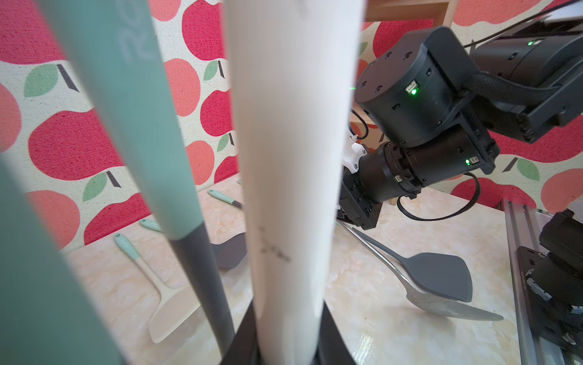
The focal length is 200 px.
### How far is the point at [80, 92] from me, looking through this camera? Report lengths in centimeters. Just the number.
39.1

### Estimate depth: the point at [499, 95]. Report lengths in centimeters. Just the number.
13.1

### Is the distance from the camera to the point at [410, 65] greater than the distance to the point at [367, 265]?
No

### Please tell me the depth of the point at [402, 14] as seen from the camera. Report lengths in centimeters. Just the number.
45.2

